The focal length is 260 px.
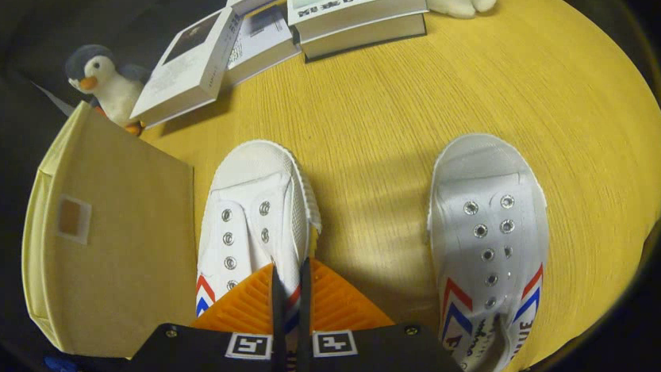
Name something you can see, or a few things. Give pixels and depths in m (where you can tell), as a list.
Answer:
- round wooden table [412, 107]: 0.235 m
- plush penguin [105, 83]: 0.297 m
- black cloth wall [13, 66]

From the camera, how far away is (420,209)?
20.2 cm

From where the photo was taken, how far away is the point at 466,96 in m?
0.22

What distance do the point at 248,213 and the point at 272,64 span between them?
290mm

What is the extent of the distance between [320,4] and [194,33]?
282mm

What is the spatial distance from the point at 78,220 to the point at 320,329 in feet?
0.65

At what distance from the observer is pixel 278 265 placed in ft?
0.43

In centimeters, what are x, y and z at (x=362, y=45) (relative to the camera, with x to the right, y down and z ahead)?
(4.8, -20.5, 28.9)

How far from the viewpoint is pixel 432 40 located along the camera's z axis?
10.02 inches

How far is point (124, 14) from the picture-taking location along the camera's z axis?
0.38 m

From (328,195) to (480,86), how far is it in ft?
0.65

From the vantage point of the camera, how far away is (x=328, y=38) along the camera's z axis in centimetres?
27.0

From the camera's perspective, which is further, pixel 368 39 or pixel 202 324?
pixel 368 39

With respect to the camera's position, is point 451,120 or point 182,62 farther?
point 182,62

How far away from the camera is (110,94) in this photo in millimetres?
320

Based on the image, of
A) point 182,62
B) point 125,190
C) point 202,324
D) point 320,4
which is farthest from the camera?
point 182,62

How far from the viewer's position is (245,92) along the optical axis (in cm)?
33.7

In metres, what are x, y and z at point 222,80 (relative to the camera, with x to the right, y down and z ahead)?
(-0.158, -0.181, 0.335)
